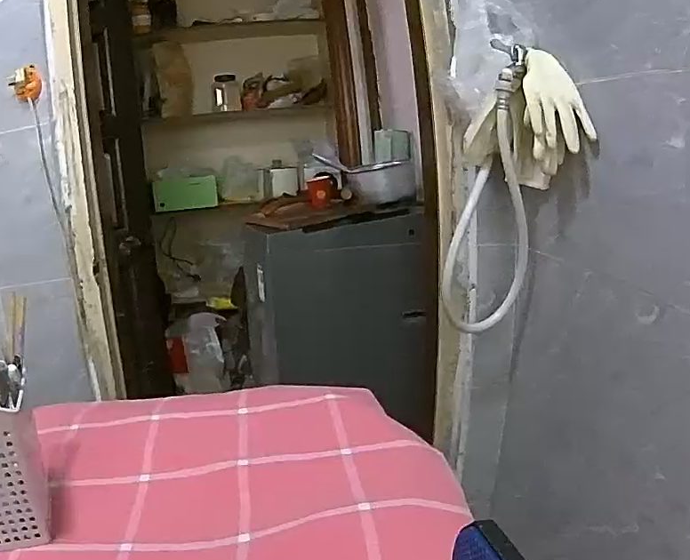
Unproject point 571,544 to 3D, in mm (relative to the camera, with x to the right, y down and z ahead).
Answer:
(434, 442, 844)

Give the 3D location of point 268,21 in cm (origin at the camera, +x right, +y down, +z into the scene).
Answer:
(-26.0, -108.5, 209.3)

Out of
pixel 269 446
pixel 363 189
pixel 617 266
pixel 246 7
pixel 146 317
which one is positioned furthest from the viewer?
pixel 246 7

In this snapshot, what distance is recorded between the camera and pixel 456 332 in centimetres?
111.1

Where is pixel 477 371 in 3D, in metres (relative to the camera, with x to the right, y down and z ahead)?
(0.283, 0.180, 1.118)

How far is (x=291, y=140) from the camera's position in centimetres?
230.1

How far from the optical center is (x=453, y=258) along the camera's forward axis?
927 mm

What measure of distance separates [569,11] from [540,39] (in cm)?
10.4

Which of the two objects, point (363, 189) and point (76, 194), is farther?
point (363, 189)

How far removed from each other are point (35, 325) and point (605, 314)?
39.51 inches

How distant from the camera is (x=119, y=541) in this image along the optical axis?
0.399 m

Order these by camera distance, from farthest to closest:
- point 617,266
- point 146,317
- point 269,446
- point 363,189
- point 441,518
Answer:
point 146,317 → point 363,189 → point 617,266 → point 269,446 → point 441,518

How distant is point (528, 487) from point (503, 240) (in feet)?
1.616

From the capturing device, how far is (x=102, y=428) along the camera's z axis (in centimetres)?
57.3

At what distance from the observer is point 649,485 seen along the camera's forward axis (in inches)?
25.93

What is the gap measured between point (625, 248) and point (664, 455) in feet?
0.951

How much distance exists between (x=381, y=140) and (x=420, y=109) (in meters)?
0.618

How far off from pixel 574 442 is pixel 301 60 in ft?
6.324

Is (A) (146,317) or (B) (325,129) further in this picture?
(B) (325,129)

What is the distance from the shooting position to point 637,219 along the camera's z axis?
0.697m

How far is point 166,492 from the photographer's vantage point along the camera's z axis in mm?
471

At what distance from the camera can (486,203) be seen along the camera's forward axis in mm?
1038

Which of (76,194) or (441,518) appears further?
(76,194)
